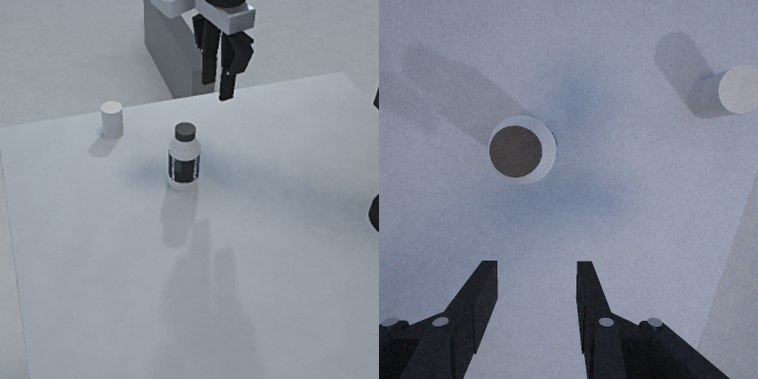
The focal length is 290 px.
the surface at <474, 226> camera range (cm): 28.0
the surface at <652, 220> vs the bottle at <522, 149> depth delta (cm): 11.3
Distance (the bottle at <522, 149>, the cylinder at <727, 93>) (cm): 15.6
